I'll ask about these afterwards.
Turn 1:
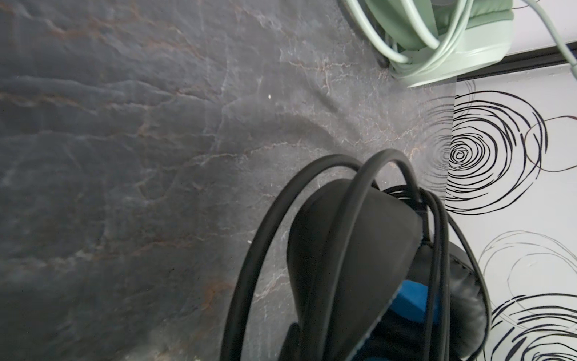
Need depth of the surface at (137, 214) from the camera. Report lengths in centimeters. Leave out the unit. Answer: 8.8
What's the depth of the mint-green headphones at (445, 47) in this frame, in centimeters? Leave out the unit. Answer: 17.9
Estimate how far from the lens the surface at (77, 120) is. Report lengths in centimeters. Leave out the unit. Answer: 7.7
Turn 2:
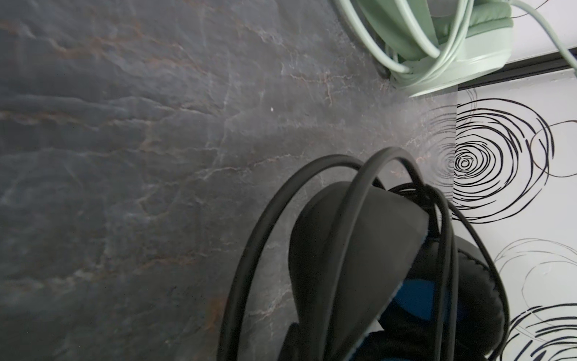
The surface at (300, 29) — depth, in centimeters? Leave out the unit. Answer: 15.0
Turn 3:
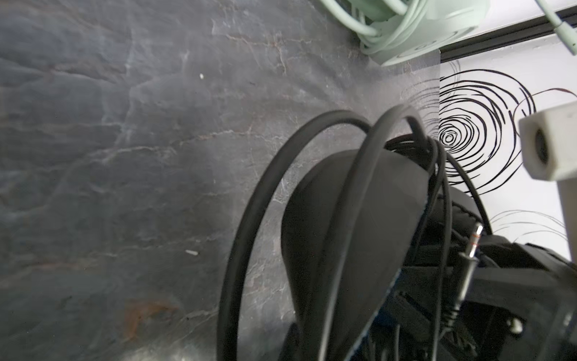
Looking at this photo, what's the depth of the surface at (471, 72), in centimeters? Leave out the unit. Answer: 61.2
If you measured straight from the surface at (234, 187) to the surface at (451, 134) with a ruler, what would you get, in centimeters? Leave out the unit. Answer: 68.9
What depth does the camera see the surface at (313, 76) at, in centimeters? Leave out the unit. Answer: 17.8
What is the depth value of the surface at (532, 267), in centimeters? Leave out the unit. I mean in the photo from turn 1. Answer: 49.6
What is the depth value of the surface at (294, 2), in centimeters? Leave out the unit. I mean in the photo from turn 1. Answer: 14.4
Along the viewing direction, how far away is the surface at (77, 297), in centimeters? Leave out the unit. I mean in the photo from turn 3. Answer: 7.9
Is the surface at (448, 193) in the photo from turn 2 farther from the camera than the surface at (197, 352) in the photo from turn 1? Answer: yes
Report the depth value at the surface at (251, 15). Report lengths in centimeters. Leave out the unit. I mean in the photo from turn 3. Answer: 13.6
